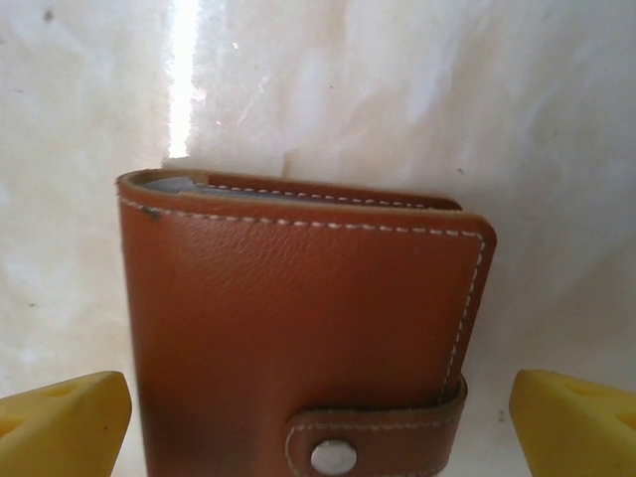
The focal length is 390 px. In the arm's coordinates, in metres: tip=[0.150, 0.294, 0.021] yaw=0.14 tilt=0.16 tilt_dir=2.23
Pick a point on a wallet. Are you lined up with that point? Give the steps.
Wallet: at (303, 312)
Going straight down, the gripper lands at: (320, 390)
Offset right in the image ≈ -0.002 m
Offset up in the image ≈ 0.028 m
Image right, in the arm's axes = (cos(yaw), sin(yaw)) = (cos(0.14), sin(0.14)) = (0.990, 0.140)
Image up, in the arm's axes = (-sin(yaw), cos(yaw)) = (-0.140, 0.990)
Move = offset right × image right + offset up × image up = -0.002 × (0.990, 0.140) + 0.028 × (-0.140, 0.990) = (-0.006, 0.027) m
Goal = tip + move = (0.150, 0.294) + (-0.006, 0.027) = (0.144, 0.321) m
Distance to move = √((-0.006)² + 0.027²) = 0.028 m
Lined up (within 0.02 m)? 0.028 ≥ 0.02, so no
